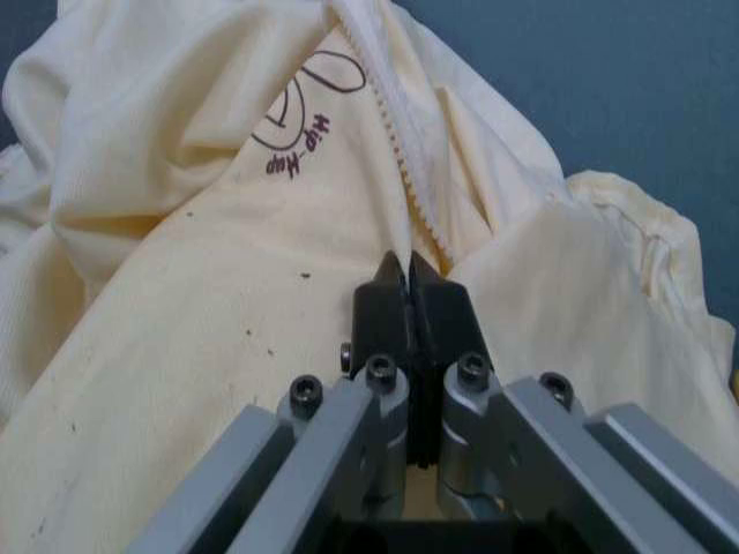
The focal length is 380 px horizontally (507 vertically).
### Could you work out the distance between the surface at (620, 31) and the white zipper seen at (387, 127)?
307 mm

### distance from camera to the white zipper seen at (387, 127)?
148 mm

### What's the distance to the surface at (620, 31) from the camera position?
328 mm

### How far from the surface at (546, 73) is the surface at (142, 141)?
376 mm

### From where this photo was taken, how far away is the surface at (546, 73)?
378 mm

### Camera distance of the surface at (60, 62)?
156 mm

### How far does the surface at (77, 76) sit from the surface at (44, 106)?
17 mm

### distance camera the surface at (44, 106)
155 mm

